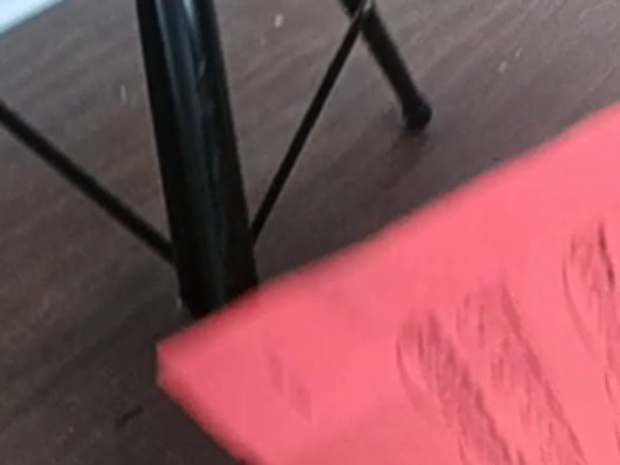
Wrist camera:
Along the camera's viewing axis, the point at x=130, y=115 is 0.447 m out.
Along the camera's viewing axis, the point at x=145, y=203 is 0.399 m out.
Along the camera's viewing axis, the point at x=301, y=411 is 0.165 m out.
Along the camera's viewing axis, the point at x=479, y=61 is 0.504 m out.
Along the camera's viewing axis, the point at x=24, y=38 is 0.502 m out.
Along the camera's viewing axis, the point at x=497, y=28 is 0.535 m out.
